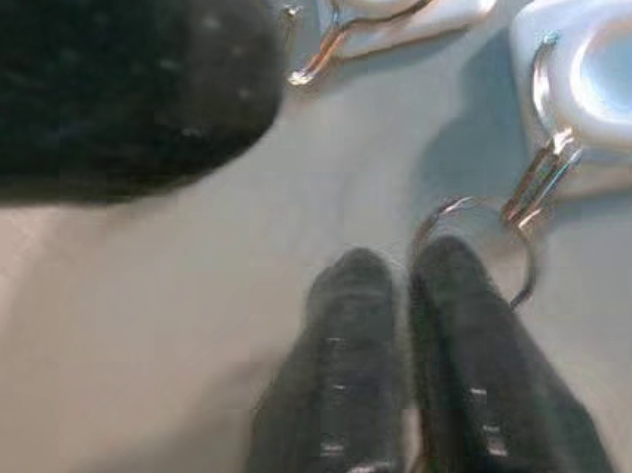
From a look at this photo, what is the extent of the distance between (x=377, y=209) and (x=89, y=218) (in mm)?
88

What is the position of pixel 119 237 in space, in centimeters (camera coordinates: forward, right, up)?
(16.9, -5.4, 0.0)

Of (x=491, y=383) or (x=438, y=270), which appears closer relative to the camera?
(x=491, y=383)

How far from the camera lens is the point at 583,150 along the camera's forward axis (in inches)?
4.41

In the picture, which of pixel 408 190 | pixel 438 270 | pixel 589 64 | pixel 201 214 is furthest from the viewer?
pixel 201 214

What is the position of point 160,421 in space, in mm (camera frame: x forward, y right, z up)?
(155, -39, -47)

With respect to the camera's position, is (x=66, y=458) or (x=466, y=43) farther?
(x=66, y=458)

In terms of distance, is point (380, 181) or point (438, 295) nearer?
point (438, 295)

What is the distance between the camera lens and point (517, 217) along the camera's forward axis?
12.0cm

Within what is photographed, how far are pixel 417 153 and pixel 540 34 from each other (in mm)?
35

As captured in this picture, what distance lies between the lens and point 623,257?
110mm

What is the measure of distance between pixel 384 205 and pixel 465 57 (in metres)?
0.04

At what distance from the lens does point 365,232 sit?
137mm

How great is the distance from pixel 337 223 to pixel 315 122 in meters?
0.03

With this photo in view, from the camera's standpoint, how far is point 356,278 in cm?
8.5

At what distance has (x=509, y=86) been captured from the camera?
125 millimetres

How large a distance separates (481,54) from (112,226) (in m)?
0.11

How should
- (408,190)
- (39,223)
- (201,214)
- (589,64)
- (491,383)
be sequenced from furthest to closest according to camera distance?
(39,223) > (201,214) > (408,190) > (589,64) > (491,383)

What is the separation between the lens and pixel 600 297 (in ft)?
0.37

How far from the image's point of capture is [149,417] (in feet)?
0.52

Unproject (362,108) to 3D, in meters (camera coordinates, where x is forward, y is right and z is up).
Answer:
(0.139, 0.011, 0.030)

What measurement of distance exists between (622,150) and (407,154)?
4.4 cm

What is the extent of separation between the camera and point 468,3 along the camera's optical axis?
0.424 feet
